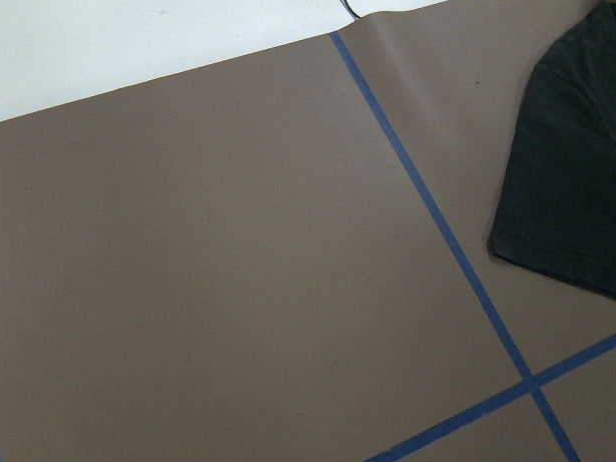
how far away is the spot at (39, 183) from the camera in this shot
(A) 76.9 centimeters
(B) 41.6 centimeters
(B) 41.6 centimeters
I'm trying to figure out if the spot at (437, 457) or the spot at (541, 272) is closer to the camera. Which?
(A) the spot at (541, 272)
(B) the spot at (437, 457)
(B) the spot at (437, 457)
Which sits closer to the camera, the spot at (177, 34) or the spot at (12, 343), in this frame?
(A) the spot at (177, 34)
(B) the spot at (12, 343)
(B) the spot at (12, 343)
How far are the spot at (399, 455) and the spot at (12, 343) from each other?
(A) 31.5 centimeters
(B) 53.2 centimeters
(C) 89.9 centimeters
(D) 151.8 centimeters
(A) 31.5 centimeters
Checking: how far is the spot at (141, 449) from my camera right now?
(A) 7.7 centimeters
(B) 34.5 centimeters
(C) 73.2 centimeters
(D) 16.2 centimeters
(B) 34.5 centimeters
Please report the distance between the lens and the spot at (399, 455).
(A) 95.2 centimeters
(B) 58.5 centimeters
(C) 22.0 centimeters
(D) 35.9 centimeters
(D) 35.9 centimeters
